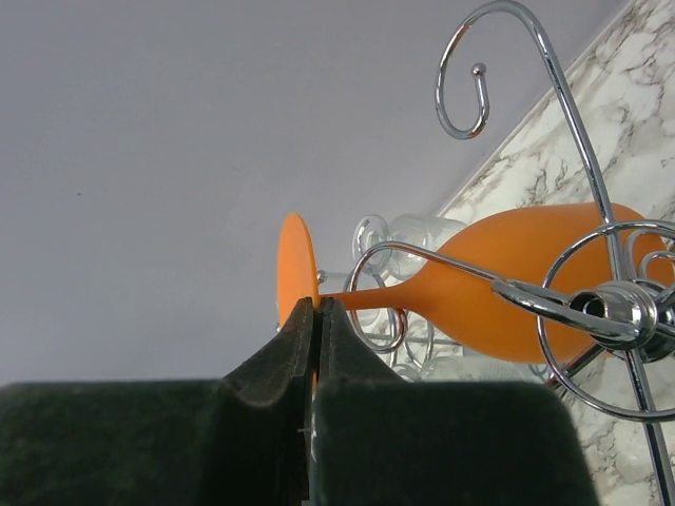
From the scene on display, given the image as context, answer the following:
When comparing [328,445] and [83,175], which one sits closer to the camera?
[328,445]

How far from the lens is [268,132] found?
49.8cm

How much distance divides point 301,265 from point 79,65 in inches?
15.05

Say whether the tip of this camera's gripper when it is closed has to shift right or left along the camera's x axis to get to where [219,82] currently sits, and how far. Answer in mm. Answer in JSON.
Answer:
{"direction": "left", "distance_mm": 123}

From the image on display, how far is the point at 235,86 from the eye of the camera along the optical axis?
17.53 inches

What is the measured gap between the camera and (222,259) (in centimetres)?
66.1

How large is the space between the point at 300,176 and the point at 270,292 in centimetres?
27.3

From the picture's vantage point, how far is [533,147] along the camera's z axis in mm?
528

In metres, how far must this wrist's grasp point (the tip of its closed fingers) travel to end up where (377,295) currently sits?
0.03

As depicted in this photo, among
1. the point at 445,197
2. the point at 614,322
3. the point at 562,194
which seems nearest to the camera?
the point at 614,322

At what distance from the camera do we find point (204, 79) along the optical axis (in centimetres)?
43.1

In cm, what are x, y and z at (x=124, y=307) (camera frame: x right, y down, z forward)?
(-36.6, 8.7, 69.7)

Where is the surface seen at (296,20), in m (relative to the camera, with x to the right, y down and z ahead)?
(-0.043, -0.233, 0.405)

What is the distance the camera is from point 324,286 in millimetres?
456

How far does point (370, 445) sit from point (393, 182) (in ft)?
1.95

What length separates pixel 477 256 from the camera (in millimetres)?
178

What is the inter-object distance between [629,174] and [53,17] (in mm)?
571

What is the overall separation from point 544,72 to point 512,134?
85mm

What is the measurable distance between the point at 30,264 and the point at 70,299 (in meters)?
0.10

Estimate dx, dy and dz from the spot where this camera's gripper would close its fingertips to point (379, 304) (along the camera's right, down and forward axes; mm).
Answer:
(22, 1, 25)

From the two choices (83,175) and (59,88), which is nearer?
(59,88)

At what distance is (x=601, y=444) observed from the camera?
0.41 meters

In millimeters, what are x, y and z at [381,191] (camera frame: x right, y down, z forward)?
(60, -96, 614)

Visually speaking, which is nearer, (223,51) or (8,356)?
(223,51)

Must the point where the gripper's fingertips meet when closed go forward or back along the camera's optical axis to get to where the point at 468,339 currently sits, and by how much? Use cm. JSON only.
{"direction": "forward", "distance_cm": 3.1}

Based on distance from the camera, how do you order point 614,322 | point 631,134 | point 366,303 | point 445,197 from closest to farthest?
1. point 614,322
2. point 366,303
3. point 631,134
4. point 445,197

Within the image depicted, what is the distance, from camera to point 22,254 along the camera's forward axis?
558mm
